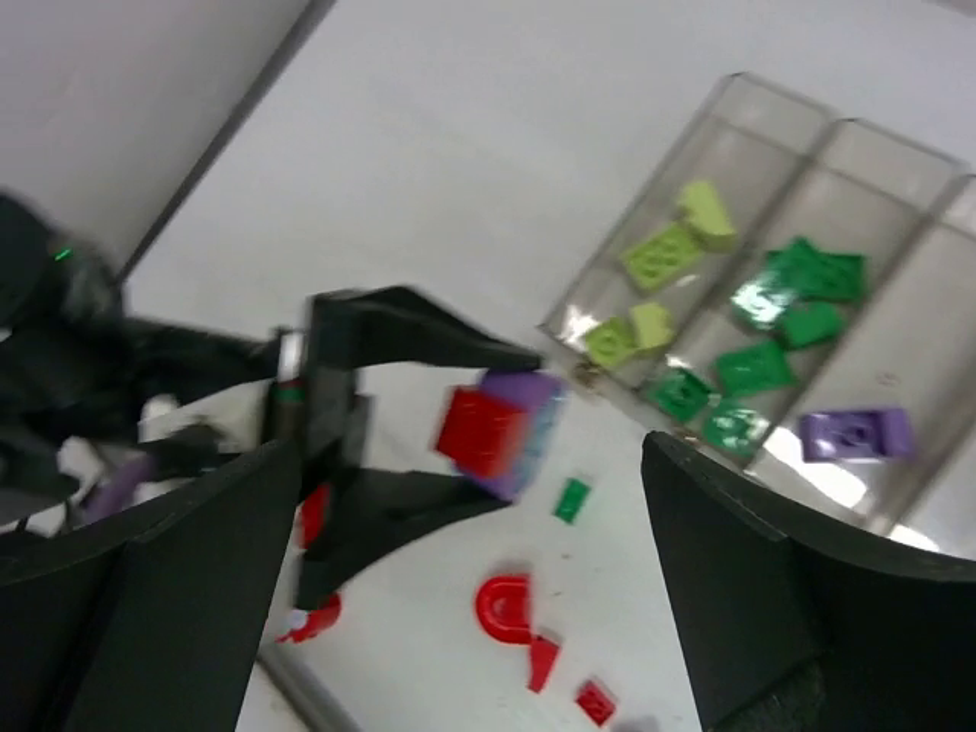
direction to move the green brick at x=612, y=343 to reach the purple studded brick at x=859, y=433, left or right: right
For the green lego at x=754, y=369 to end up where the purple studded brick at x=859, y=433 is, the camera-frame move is 55 millimetres right, 40 millimetres down and 27 millimetres back.
